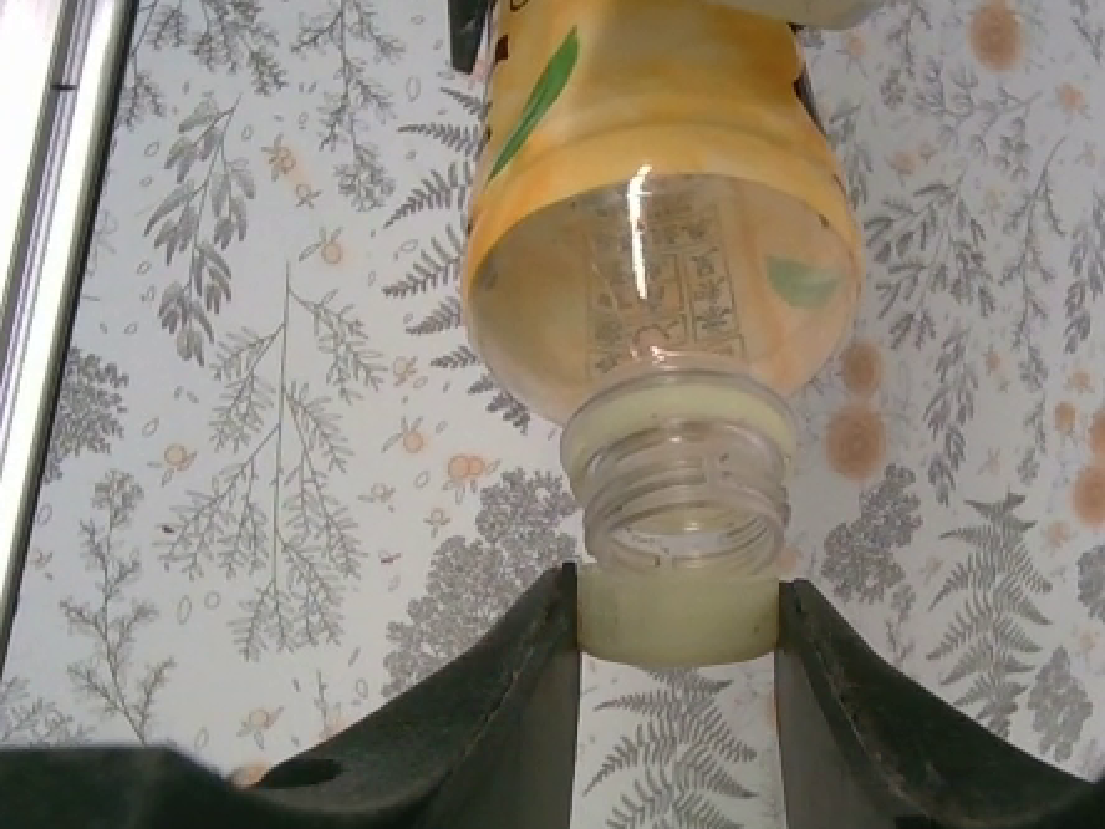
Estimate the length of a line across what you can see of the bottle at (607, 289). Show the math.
True size ≈ 6.2 cm
Edge pixels: (464, 273), (850, 317)
Size in pixels = √((850 - 464)² + (317 - 273)²) = 388 px
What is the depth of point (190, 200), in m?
0.400
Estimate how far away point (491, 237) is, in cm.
14.2
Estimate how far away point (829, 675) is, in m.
0.101
